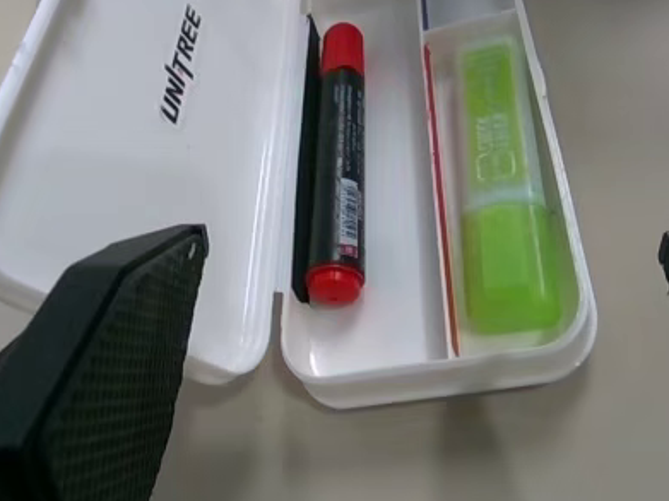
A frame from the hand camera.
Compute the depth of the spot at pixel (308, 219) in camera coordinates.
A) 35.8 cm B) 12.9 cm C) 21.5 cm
C)
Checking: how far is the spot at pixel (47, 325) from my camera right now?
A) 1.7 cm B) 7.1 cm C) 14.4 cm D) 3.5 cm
B)
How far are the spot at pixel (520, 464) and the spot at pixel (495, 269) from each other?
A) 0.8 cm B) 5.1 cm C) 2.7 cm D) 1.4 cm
B)
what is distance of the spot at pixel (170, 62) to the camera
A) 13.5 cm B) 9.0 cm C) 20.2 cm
C)
